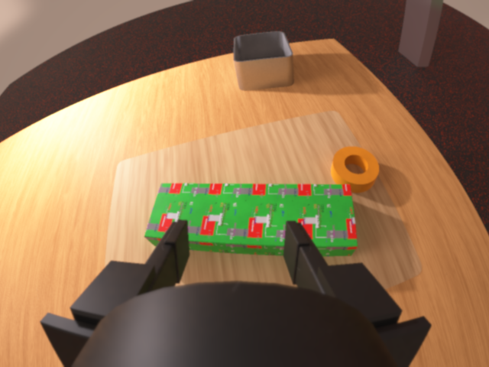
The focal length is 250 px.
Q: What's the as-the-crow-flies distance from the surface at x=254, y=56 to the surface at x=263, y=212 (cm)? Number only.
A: 41.1
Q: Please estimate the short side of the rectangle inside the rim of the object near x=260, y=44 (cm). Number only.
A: 10.2
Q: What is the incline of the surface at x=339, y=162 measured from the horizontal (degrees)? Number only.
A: 0
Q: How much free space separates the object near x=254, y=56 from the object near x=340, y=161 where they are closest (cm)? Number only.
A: 19.1
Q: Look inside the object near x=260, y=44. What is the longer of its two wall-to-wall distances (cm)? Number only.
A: 12.9
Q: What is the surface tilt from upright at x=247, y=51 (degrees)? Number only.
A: 0
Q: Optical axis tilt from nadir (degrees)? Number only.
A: 36
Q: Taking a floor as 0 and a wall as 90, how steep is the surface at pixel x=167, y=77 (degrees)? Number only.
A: 0
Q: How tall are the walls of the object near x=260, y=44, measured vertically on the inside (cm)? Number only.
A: 6.0
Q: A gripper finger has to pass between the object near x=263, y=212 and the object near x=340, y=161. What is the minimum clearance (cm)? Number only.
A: 1.0
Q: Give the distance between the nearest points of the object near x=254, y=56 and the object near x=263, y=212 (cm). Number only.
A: 23.5
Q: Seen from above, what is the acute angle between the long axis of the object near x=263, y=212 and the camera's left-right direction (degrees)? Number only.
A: 6
